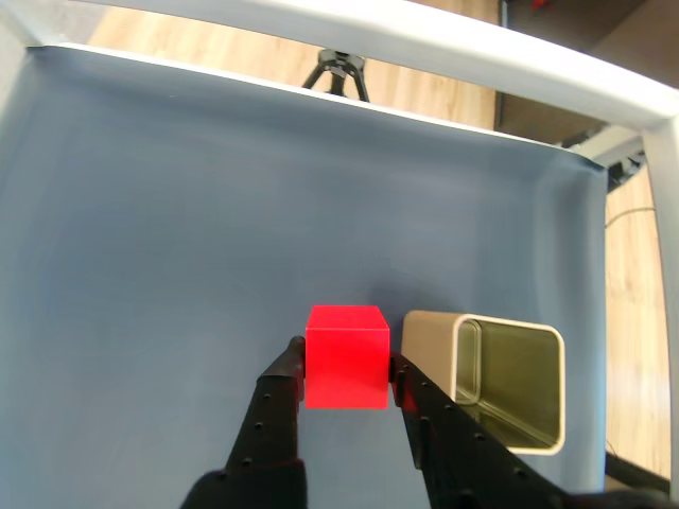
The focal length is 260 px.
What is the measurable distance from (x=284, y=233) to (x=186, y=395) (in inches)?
6.01

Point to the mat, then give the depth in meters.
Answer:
(170,212), 0.215 meters

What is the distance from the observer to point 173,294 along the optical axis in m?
0.212

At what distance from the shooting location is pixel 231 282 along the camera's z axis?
0.218 meters

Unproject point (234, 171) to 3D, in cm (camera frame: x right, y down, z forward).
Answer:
(-8.2, -7.1, 22.2)

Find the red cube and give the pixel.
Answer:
(346, 356)

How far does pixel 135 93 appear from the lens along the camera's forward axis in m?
0.216

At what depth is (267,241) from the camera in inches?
8.77

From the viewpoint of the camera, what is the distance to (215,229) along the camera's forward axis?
0.218m

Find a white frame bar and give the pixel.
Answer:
(424, 48)

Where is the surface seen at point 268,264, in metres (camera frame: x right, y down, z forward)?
(-0.054, 0.009, 0.222)

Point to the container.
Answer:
(499, 379)

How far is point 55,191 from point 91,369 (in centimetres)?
14.4

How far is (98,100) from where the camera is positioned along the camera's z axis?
212 millimetres

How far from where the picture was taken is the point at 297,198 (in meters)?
0.227

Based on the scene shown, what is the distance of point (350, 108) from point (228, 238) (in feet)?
0.516

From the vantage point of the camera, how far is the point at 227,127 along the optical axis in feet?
0.731

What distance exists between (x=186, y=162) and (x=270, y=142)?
7.1cm
